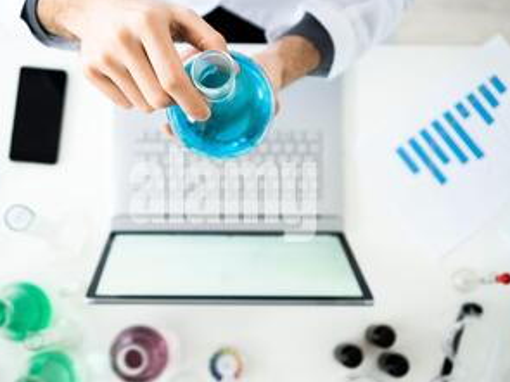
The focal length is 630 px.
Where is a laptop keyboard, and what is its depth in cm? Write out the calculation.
Position in the image: (246, 168)
Edges: (133, 159), (322, 177)
Span in the image = sqrt((322 - 133)**2 + (177 - 159)**2) = 190 px
Physical span ~ 27.1 cm
Depth = focal length * physical span / span in the image = 630 * 27.1 / 190 = 89.9 cm
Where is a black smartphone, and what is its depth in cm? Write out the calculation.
Position in the image: (38, 116)
Edges: (33, 161), (44, 68)
Span in the image = sqrt((44 - 33)**2 + (161 - 68)**2) = 94 px
Physical span ~ 14.0 cm
Depth = focal length * physical span / span in the image = 630 * 14.0 / 94 = 93.8 cm
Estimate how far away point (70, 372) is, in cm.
89.9
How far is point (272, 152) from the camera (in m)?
0.909
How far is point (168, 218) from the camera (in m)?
0.890
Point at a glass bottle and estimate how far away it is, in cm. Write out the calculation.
Position in the image: (225, 106)
Edges: (213, 158), (239, 54)
Span in the image = sqrt((239 - 213)**2 + (158 - 54)**2) = 107 px
Physical span ~ 11.0 cm
Depth = focal length * physical span / span in the image = 630 * 11.0 / 107 = 64.8 cm
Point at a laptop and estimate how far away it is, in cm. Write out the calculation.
Position in the image: (232, 215)
Edges: (108, 239), (343, 191)
Span in the image = sqrt((343 - 108)**2 + (239 - 191)**2) = 240 px
Physical span ~ 33.8 cm
Depth = focal length * physical span / span in the image = 630 * 33.8 / 240 = 88.7 cm
